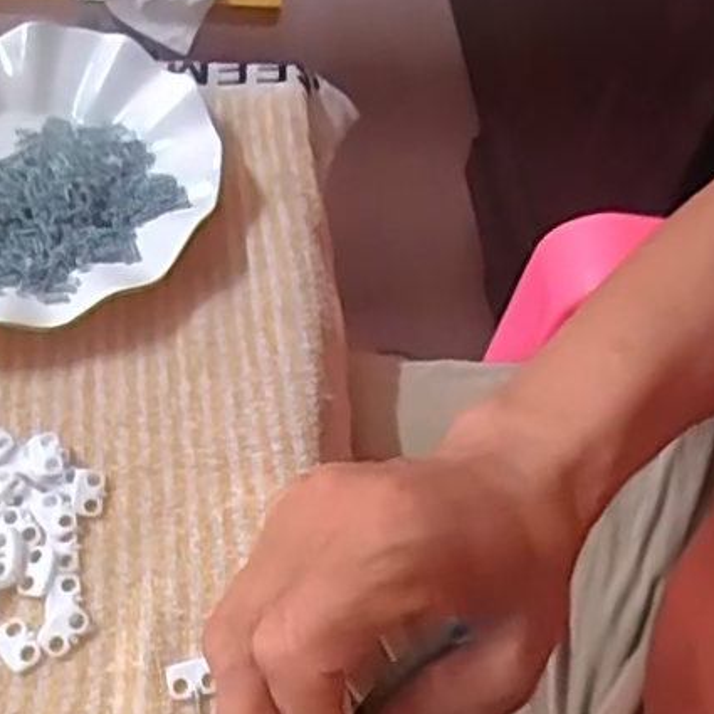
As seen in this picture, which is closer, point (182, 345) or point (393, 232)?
point (182, 345)

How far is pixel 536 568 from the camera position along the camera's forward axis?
0.907 ft

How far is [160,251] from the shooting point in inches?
16.60

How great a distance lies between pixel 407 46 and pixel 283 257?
1.305m

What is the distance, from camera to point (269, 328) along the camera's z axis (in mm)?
426

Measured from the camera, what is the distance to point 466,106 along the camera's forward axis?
1762 millimetres

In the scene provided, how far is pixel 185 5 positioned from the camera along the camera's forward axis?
0.553 metres

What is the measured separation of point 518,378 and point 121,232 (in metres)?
0.186

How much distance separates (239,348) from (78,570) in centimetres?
11.5

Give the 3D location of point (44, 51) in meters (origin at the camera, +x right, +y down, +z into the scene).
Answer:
(-0.160, -0.158, 0.486)

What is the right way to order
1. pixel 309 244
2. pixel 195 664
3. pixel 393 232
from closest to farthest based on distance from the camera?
pixel 195 664 < pixel 309 244 < pixel 393 232

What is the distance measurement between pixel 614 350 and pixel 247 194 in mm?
195

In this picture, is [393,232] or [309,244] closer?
[309,244]

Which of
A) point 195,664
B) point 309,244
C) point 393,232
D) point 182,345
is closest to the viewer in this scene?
point 195,664

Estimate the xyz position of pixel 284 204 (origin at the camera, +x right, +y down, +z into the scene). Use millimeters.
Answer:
(-35, -73, 466)

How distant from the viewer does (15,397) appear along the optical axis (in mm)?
394

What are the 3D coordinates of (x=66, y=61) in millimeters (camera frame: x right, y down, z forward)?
(-149, -152, 485)

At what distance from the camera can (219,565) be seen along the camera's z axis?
14.49 inches

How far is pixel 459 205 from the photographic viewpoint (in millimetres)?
1827

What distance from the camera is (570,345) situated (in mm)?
361

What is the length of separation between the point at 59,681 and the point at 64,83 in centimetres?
29.4
